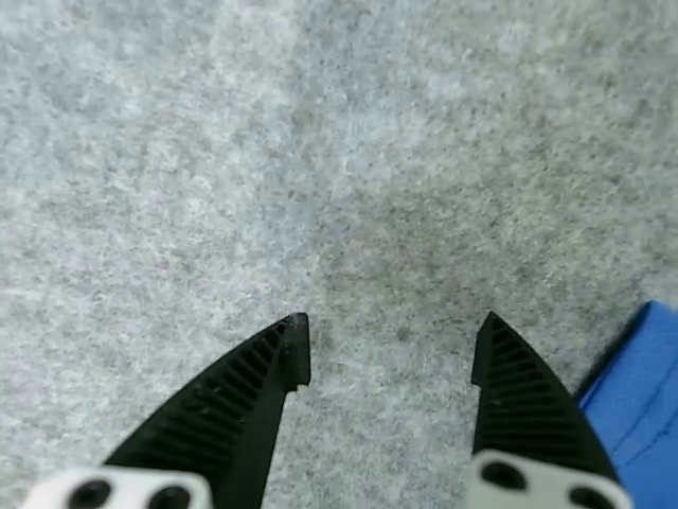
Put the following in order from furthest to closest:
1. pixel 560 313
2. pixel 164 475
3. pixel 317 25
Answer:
pixel 560 313 > pixel 317 25 > pixel 164 475

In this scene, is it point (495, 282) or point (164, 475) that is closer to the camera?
point (164, 475)

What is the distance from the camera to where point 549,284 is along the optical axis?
0.133 meters

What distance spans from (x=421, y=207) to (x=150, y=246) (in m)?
0.072

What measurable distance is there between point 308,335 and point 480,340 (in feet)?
0.139

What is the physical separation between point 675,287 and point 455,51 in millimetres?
89

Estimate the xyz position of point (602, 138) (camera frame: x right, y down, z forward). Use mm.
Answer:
(69, -28, 122)

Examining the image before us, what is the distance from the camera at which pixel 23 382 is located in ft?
0.460

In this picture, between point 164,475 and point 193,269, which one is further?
point 193,269

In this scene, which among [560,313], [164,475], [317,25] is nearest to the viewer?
[164,475]

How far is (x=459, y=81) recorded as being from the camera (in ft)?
0.385

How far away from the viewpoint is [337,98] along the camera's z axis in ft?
0.385

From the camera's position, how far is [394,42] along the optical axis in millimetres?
114

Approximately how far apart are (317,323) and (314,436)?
3.7 cm

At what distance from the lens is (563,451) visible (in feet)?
0.262

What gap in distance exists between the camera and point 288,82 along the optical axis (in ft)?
0.381

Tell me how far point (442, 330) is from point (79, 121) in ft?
0.359

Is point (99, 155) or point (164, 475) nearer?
point (164, 475)

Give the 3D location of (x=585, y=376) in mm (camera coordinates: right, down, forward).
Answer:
(75, 37, 141)

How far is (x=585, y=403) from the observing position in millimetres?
132

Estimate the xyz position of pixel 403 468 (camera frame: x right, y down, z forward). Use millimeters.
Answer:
(24, 67, 150)

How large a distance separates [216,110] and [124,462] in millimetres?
79

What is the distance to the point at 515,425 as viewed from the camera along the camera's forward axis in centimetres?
8.6
